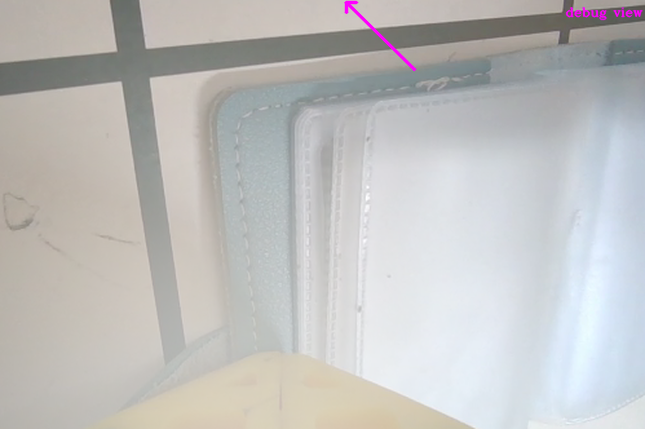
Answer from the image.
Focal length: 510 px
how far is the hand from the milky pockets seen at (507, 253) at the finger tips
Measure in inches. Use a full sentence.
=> Distance from the claw tips to the milky pockets seen at (507, 253) is estimated at 2.3 inches.
